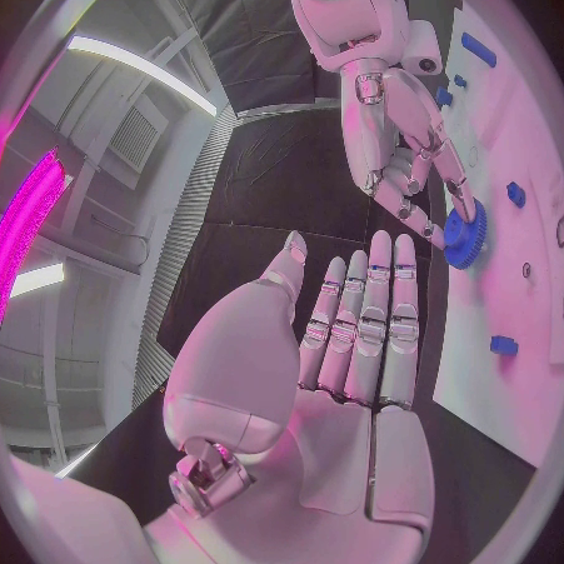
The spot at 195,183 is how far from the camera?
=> 122.4cm
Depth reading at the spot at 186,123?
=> 138.8cm
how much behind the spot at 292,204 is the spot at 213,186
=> 27.6cm
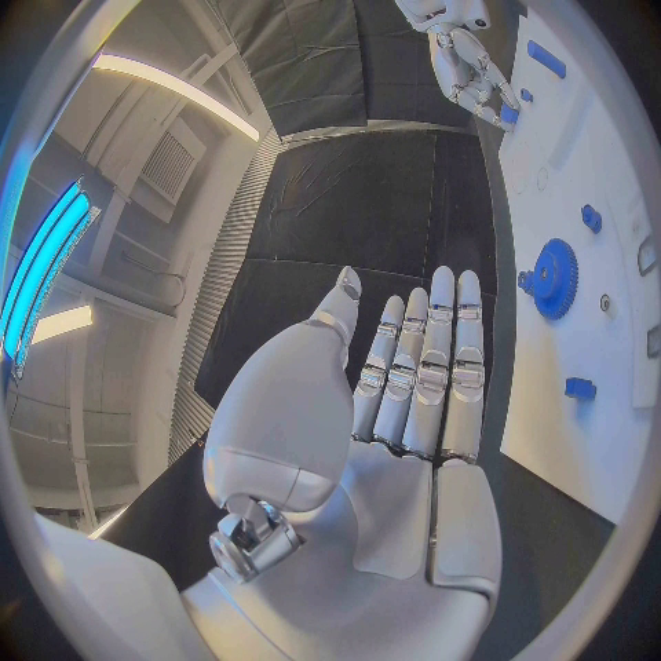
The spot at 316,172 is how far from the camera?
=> 94.0cm
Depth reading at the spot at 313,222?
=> 87.9cm
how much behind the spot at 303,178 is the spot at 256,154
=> 31.9cm
